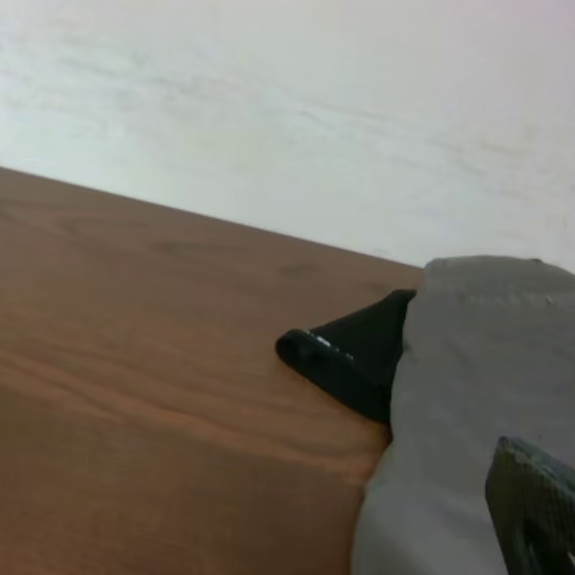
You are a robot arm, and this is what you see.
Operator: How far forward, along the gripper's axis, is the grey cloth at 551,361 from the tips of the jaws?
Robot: 9.8 inches
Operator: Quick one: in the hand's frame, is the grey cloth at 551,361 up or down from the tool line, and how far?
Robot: down by 5.3 inches
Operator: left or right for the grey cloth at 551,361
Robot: right
